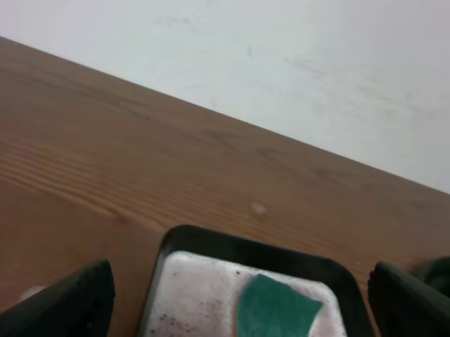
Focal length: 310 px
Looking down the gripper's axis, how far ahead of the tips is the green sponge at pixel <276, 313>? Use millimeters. 98mm
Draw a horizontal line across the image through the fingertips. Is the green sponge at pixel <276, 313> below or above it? below
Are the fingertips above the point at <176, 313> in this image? yes
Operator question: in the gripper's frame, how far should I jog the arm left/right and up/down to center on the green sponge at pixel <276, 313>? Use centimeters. right by 2.7cm, then down by 14.0cm
